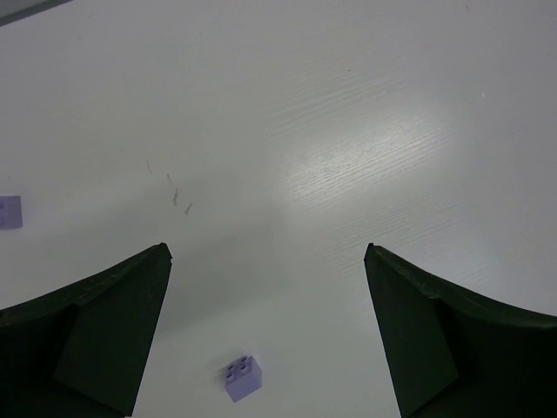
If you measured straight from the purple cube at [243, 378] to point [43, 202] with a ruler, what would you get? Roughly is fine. Roughly 10 inches.
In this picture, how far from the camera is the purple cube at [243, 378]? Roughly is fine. Roughly 13 inches.
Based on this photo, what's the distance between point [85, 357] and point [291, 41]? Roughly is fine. Roughly 13 inches.
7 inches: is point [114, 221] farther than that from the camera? Yes.
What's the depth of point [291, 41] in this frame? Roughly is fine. Roughly 14 inches.
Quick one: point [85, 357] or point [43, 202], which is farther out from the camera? Point [43, 202].
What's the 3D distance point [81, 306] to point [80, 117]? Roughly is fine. Roughly 12 inches.
